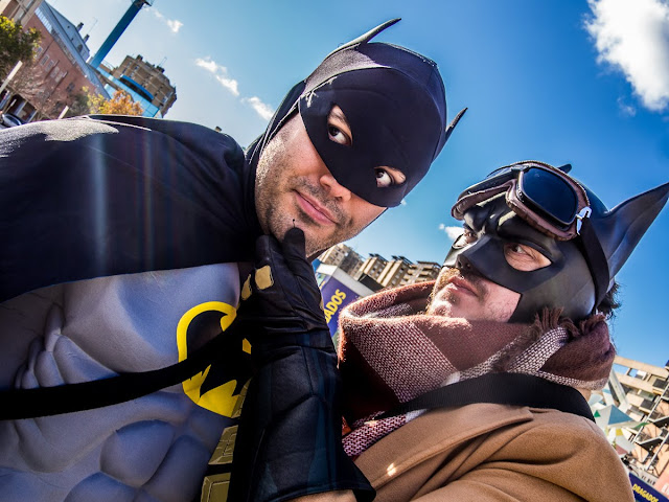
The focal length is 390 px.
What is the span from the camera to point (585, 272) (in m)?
2.12

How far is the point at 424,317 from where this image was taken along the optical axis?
1876mm

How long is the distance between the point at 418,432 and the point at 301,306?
0.70m

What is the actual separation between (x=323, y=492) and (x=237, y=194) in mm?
1234

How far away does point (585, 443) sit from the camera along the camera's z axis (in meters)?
1.30

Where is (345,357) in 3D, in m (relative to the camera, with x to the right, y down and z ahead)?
(0.06, 0.56, 2.07)

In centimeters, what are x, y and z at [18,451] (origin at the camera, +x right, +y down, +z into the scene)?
(-99, 63, 122)

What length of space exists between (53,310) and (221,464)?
0.78 metres

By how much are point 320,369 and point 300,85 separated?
5.14ft

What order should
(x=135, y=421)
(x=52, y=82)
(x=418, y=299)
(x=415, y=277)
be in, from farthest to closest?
(x=415, y=277)
(x=52, y=82)
(x=418, y=299)
(x=135, y=421)

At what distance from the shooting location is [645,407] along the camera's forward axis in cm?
4328

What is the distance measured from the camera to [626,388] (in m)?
47.7

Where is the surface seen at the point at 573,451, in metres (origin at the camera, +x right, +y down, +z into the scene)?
(0.80, 0.67, 1.30)

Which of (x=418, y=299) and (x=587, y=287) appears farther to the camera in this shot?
(x=418, y=299)

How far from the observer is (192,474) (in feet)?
4.61

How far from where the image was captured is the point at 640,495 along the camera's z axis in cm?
788

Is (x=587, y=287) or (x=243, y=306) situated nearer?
(x=243, y=306)

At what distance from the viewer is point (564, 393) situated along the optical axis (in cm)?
163

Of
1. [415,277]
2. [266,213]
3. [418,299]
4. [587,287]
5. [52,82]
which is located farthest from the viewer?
[415,277]

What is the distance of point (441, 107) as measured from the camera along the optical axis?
81.2 inches

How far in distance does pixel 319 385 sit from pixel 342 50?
1.76 m

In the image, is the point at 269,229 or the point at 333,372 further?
the point at 269,229

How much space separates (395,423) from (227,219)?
1.14m
